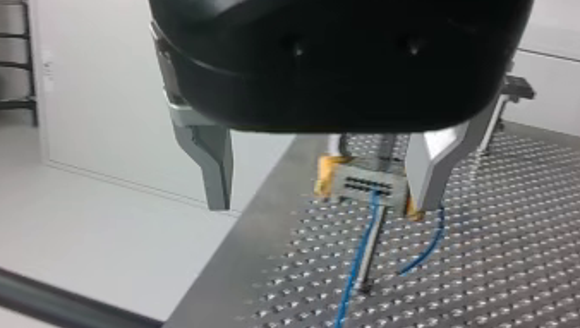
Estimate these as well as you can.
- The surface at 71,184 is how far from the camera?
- 175.8 centimetres.
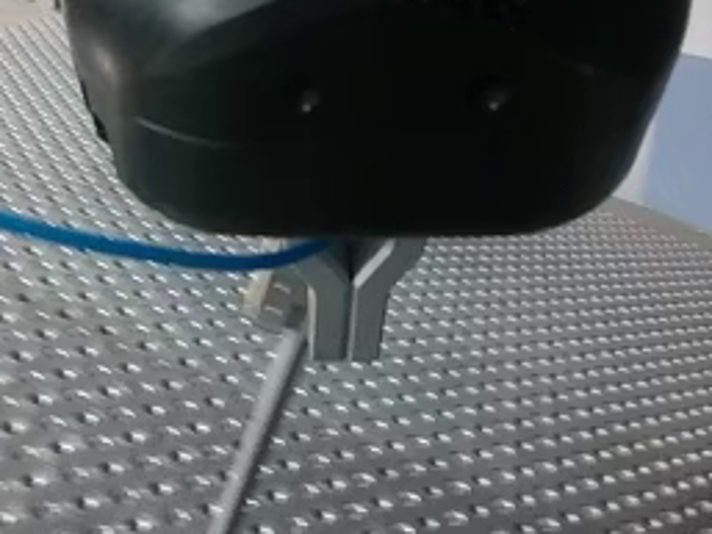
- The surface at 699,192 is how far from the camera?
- 112.3 centimetres.
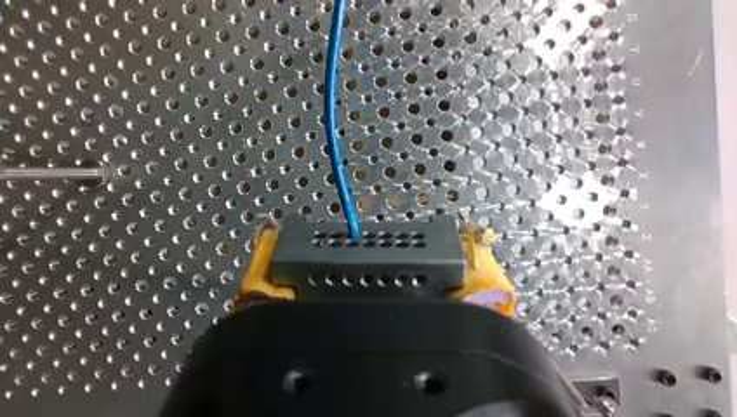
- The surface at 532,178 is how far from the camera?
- 34.5 centimetres.
